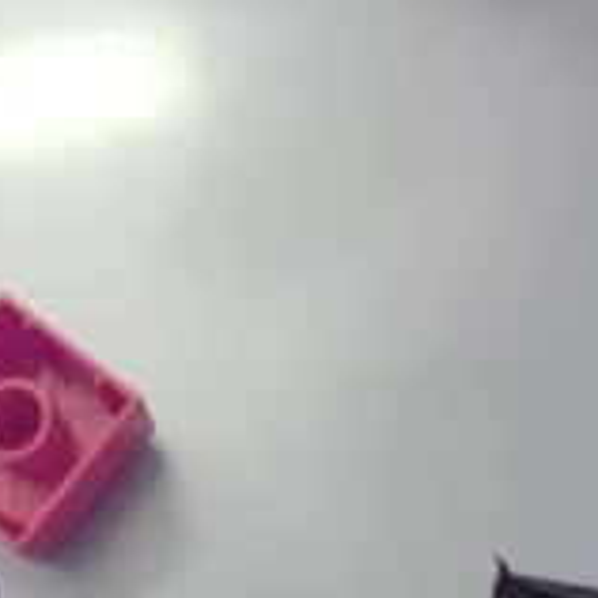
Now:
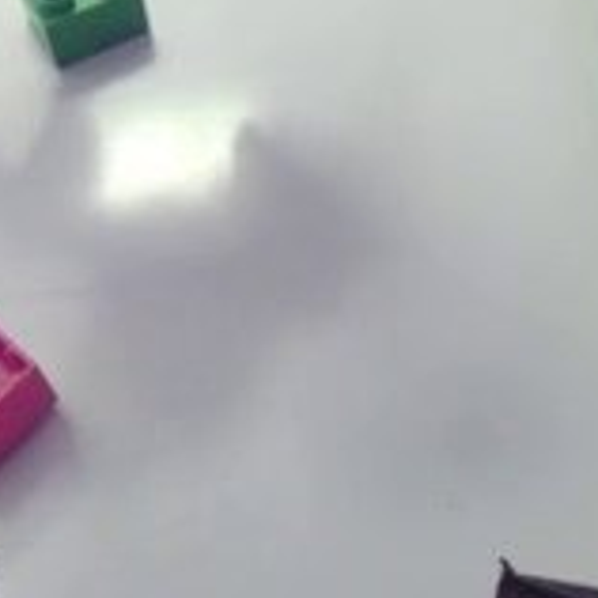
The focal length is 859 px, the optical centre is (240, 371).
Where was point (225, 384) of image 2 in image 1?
[365, 390]
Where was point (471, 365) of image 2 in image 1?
out of view
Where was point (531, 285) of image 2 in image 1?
out of view
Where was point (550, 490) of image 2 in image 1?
out of view
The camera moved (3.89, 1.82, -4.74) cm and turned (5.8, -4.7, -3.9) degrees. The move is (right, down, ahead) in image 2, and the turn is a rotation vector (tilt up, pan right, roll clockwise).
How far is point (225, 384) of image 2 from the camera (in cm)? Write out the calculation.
Same point in image 1: (365, 390)
Lens distortion: small
With the camera's turn undone = (365, 390) rotated by (-5.8, 4.7, 3.9) degrees = (435, 490)
Parallax in x = 435 − 225 = 210 px
Pixels from centre = 435 − 240 = 195 px
Depth = (focal length × move right − pixels from centre × move ahead) ÷ parallax = (859 × 3.89 − 195 × (-4.74)) ÷ 210 = (3341.51 − (-924.3)) ÷ 210 = 4265.81 ÷ 210 = 20.3 cm
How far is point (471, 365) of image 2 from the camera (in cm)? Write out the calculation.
Same point in image 1: out of view, so can't triangulate
Depth by eye ≈ 20.0 cm
